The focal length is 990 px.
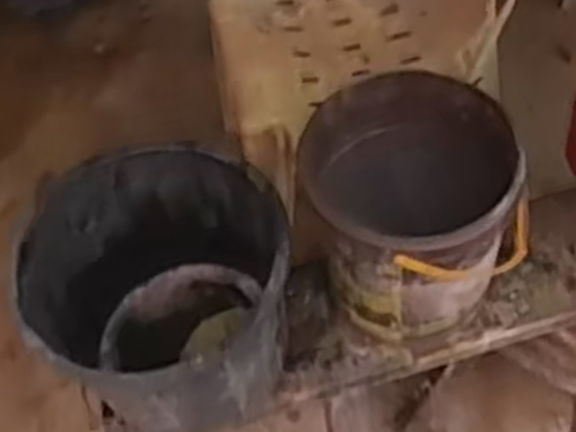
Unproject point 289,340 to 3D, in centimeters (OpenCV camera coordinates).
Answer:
(0.3, 14.3, 115.4)

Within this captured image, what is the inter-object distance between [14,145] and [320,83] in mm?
698

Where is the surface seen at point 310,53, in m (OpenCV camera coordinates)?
(0.034, -0.240, 1.447)

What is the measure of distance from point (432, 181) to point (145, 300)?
0.36 m

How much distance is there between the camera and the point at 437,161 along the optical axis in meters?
1.09

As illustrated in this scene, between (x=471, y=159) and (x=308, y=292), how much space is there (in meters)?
0.25

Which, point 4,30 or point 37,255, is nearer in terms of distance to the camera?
point 37,255

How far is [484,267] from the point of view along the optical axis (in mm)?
1081

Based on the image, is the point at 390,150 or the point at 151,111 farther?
the point at 151,111

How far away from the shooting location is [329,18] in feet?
4.88

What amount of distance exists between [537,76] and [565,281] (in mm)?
778

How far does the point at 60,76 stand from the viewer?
6.162ft

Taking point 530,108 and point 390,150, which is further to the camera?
point 530,108

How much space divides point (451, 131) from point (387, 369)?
28.2cm

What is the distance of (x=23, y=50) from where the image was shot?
1.91 metres

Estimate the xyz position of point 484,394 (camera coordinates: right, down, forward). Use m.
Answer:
(0.304, 0.276, 1.518)

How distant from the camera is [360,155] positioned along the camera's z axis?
1074mm

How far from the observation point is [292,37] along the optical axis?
1463mm

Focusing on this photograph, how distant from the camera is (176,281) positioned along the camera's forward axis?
46.53 inches

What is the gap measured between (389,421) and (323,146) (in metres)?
0.61

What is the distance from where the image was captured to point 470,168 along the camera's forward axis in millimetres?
1102
